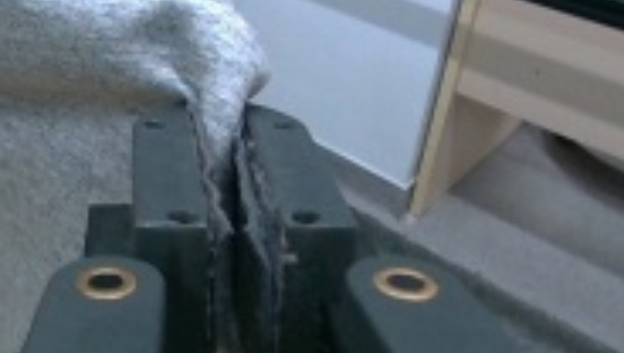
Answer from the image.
If I'm looking through this camera, how far away is point column 378, row 222?
around 5.5 ft
Find which of point column 55, row 28 and point column 523, row 218 lies farther from the camera.
point column 523, row 218
What depth does the camera see point column 381, row 123 at?
around 5.4 ft
So which is further, point column 439, row 89 or point column 310, row 188?
point column 439, row 89
Find the distance between point column 28, row 93 and the camera.
around 0.4 ft
